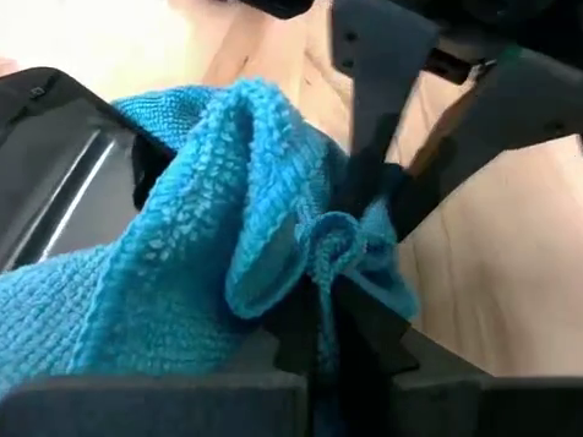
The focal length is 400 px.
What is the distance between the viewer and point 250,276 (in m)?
0.087

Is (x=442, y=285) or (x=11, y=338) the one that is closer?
(x=11, y=338)

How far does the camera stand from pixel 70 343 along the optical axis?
7.6 cm

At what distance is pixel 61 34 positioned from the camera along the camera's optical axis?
0.753 ft

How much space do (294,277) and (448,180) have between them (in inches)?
2.23

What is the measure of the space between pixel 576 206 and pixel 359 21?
6.19 inches

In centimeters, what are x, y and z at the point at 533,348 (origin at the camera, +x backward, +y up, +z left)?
(-13.5, -4.4, -8.3)

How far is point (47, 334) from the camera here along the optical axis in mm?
77

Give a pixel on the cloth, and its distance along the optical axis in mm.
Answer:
(333, 238), 99 mm

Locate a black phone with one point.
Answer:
(1, 159)

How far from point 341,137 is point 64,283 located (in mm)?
148

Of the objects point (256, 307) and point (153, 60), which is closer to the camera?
point (256, 307)

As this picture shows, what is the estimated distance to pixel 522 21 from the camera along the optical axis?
0.339 feet

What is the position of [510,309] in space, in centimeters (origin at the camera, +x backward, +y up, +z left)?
(-14.5, -3.3, -8.0)

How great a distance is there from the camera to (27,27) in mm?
230

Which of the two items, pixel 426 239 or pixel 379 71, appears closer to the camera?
pixel 379 71

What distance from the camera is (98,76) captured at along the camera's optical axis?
0.206 metres

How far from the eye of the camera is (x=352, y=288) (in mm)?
96
